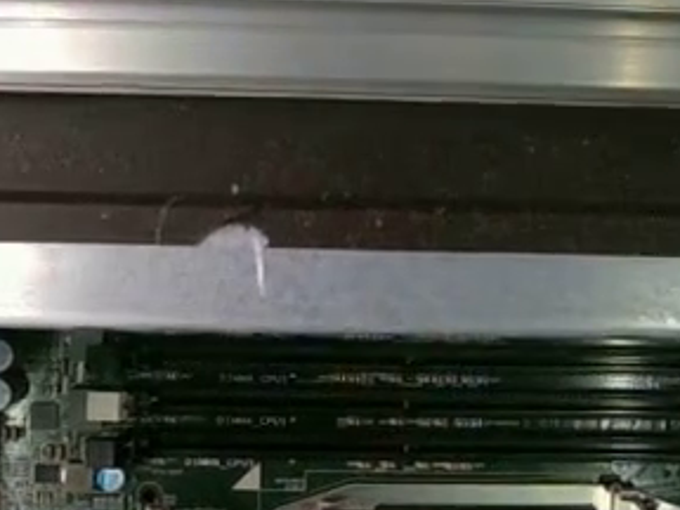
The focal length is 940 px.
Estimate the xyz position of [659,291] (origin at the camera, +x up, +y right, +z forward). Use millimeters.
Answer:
(-3, 26, 77)

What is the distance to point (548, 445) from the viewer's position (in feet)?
0.741

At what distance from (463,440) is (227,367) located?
58 millimetres

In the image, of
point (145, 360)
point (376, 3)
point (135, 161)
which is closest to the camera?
point (135, 161)

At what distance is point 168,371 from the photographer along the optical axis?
0.709 feet

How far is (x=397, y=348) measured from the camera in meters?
0.223

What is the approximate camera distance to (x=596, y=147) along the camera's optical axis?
0.246 ft

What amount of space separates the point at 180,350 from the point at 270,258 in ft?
0.485

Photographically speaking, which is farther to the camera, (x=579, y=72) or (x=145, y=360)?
(x=579, y=72)

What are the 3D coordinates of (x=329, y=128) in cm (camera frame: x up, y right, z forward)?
(1.0, -0.1, 7.3)

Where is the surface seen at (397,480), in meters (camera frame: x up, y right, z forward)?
(-0.053, 0.013, 0.223)

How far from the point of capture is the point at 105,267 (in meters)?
0.073

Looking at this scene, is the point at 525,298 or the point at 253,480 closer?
the point at 525,298

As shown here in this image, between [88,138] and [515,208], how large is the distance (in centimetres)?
3.4

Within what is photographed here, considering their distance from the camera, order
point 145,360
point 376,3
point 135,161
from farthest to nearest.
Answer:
point 376,3 → point 145,360 → point 135,161

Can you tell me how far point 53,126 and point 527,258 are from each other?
0.039 meters

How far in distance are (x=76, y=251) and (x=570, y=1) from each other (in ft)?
0.718

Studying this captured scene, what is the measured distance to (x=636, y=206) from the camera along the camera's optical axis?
3.00 inches

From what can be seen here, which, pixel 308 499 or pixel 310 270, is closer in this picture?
pixel 310 270

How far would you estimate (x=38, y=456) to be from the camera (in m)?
0.217

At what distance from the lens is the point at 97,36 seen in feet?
0.839

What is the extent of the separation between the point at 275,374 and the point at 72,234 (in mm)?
151

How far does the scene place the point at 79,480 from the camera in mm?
215
